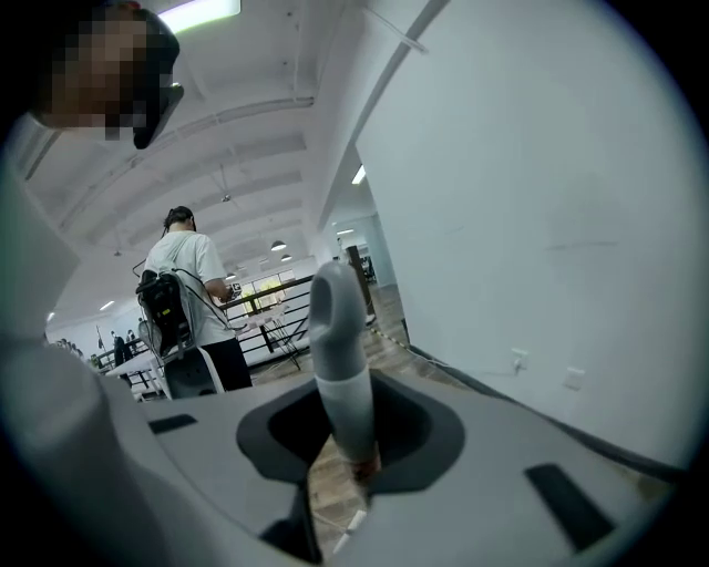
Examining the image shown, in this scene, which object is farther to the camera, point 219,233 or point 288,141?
point 219,233

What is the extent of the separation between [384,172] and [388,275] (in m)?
4.113

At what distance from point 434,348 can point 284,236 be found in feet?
17.971

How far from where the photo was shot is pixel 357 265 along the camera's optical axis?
98.81 inches

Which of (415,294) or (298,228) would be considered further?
(298,228)

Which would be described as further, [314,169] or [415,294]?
[314,169]

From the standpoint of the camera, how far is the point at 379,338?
6.723 feet

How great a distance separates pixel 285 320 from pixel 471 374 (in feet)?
7.623

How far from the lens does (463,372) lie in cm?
95.9

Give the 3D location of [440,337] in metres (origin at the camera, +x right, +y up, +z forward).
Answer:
(0.607, -0.372, 1.119)

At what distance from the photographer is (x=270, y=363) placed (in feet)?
6.876

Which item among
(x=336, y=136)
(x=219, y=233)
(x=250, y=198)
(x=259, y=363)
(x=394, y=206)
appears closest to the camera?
(x=394, y=206)

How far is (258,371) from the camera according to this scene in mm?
1960

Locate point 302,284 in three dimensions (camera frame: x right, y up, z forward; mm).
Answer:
(-797, 34, 2391)

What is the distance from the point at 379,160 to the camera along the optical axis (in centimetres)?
108.1

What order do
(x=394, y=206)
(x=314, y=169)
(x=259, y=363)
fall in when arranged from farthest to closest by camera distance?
1. (x=314, y=169)
2. (x=259, y=363)
3. (x=394, y=206)

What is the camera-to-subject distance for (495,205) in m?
0.524

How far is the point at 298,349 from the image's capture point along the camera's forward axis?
228.5 cm

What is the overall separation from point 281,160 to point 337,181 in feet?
6.398

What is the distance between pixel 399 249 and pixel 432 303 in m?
0.485

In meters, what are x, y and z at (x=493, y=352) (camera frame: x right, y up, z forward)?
(0.731, -0.356, 0.715)

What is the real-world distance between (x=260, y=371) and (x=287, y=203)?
4639 mm

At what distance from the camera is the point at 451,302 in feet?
3.072
